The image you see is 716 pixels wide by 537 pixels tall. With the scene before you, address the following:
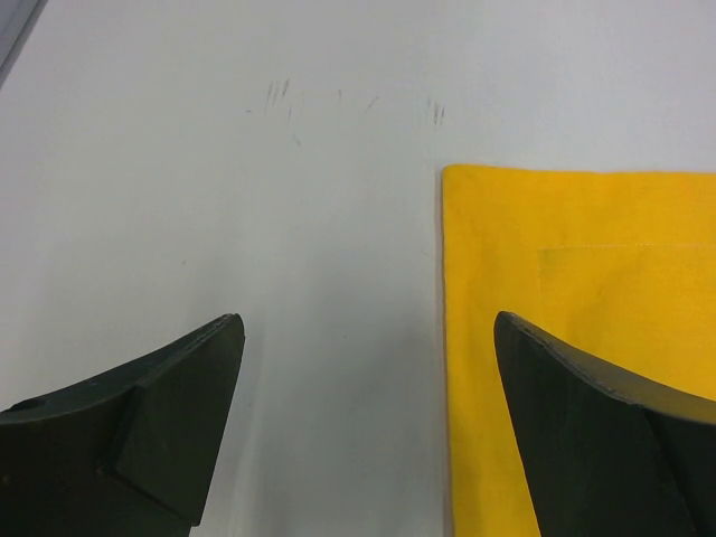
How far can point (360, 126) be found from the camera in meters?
0.24

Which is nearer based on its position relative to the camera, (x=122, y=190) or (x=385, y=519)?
(x=385, y=519)

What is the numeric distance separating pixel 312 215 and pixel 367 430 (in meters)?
0.10

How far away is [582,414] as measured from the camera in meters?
0.09

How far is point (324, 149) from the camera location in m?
0.23

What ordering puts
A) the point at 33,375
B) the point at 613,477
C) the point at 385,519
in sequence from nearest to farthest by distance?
1. the point at 613,477
2. the point at 385,519
3. the point at 33,375

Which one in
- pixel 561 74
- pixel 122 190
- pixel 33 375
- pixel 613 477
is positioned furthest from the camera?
pixel 561 74

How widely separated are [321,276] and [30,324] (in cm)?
13.3

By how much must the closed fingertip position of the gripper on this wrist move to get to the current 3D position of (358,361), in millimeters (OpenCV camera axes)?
(-3, 20, 37)

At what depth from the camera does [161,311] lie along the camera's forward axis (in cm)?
19.7

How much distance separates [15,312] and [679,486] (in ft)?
0.81

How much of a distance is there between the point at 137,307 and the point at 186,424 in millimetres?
113

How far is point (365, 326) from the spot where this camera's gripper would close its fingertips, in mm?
43

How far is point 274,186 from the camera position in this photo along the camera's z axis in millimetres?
224

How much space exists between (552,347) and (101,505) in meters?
0.10

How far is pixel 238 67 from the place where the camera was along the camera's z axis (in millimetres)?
259

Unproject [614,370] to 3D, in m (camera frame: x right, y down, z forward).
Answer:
(0.054, 0.022, 0.092)

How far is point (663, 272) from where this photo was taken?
20.0 centimetres

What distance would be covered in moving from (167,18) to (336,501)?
29.7 centimetres

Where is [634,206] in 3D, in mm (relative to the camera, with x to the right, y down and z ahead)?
(135, -31, 215)

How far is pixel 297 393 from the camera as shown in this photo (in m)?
0.18

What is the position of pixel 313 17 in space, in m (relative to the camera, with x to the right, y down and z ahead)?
(-0.032, -0.161, 0.276)

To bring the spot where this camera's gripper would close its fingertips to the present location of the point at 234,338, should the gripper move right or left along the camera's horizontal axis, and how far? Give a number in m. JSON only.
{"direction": "left", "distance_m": 0.043}

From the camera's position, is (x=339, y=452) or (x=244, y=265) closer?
(x=339, y=452)

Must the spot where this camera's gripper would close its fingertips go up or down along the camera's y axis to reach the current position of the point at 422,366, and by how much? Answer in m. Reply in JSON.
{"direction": "down", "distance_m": 0.022}

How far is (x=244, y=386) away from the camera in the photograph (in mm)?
183

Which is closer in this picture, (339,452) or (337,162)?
(339,452)
